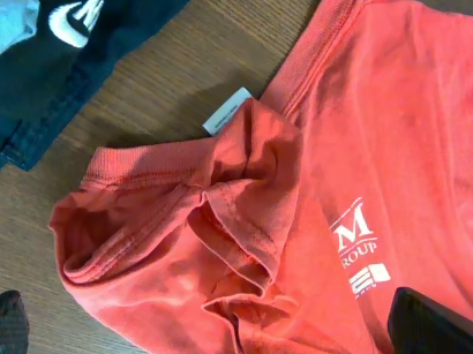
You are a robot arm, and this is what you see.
how far is the white chest logo near (67, 34) away from the gripper tips
No need to be exact. Write numbers in words.
one hundred seventeen millimetres
is it lined up with the T-shirt near (380, 181) within 50 millimetres or not
Write 1 for yes and 0 for no.
0
Looking down the gripper's axis, how far ahead of the tips is the T-shirt near (380, 181)? No need to be exact. Write numbers in words.
one hundred fifty-six millimetres
